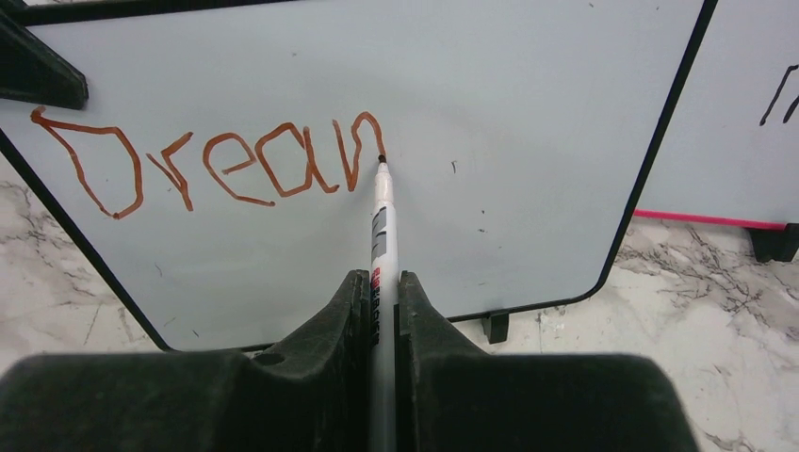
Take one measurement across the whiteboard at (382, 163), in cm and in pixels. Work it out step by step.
Physical span ≈ 28.9 cm
Edge pixels: (53, 194), (650, 138)
Span in pixels = √((650 - 53)² + (194 - 138)²) = 600 px
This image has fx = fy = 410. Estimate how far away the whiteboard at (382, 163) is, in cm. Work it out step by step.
Distance = focal length × physical span / span in pixels = 410 × 28.9 / 600 = 19.7 cm
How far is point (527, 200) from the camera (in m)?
0.22
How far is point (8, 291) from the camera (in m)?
0.29
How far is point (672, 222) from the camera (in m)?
0.34
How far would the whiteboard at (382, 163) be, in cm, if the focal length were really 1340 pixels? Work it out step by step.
Distance = focal length × physical span / span in pixels = 1340 × 28.9 / 600 = 64.5 cm
